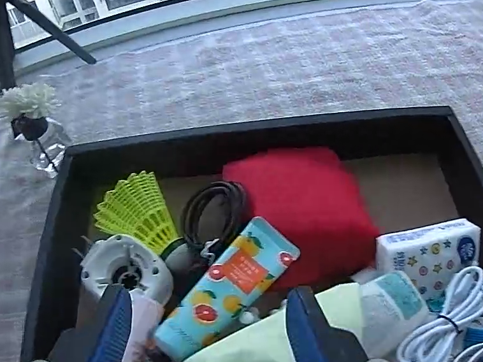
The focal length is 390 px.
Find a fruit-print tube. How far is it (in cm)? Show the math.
Pixel: (226, 284)
Edge pixels: (202, 276), (243, 312)
Size in pixels = √((243 - 202)² + (312 - 276)²) = 55 px
Real size ≈ 3.2 cm
Depth = focal length · real size / size in pixels = 390 · 3.2 / 55 = 22.7 cm
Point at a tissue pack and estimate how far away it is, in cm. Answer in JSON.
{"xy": [430, 252], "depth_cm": 22.0}
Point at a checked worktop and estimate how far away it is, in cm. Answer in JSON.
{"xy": [334, 61], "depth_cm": 42.2}
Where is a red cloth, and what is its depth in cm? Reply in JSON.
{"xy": [302, 208], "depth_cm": 26.0}
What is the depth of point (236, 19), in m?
0.505
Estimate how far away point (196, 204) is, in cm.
30.2
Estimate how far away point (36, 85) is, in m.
0.334
